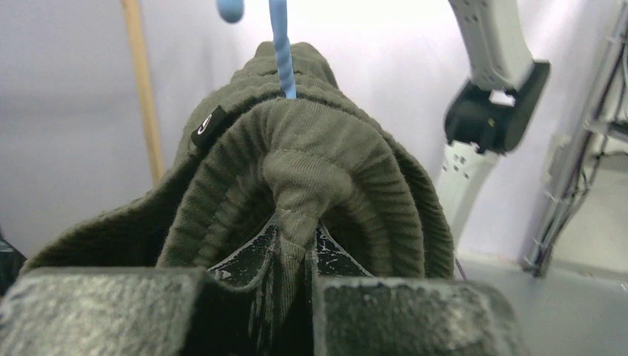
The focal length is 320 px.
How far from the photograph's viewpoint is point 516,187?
2.312ft

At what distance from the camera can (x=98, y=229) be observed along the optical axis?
0.438 feet

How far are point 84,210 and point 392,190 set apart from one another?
83.9 cm

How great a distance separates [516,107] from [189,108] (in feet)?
2.53

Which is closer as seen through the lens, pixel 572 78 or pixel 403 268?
pixel 403 268

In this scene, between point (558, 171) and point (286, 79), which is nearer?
point (286, 79)

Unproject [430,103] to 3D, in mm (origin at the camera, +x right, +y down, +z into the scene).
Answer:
(253, -165, 688)

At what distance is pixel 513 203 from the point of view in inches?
28.29

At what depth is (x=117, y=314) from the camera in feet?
0.10

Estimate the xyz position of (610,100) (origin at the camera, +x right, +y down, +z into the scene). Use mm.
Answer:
(524, -140, 558)

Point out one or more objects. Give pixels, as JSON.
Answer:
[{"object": "hanger", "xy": [281, 52]}]

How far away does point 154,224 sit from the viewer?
0.14m

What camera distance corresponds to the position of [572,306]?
627 millimetres

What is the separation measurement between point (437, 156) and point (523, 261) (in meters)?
0.32

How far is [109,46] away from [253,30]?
0.35m

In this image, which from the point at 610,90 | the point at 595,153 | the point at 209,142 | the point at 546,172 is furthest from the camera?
the point at 546,172

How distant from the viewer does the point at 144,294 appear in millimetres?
33

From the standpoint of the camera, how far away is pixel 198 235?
0.12m
